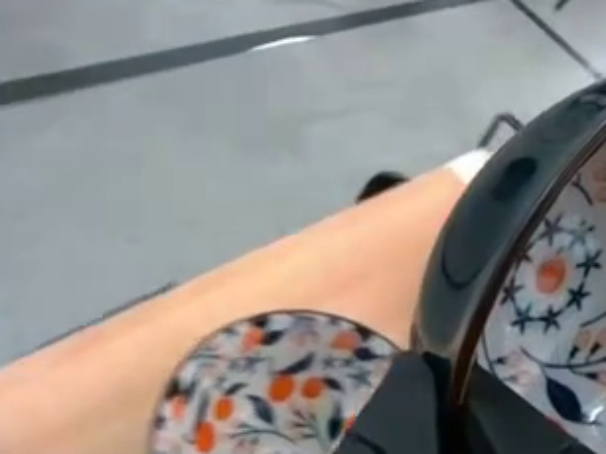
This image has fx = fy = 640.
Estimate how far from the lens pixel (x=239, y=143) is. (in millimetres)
1866
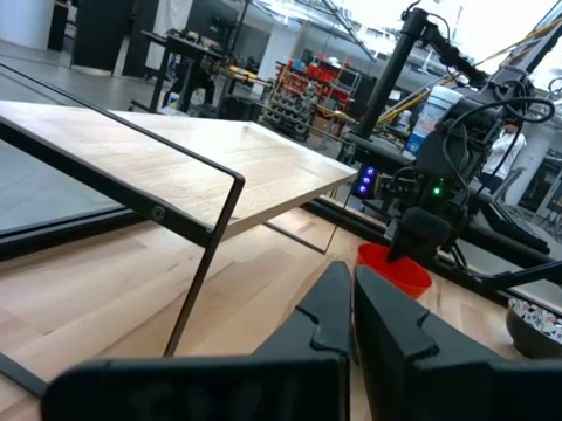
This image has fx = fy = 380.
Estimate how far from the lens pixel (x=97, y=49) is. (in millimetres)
3857
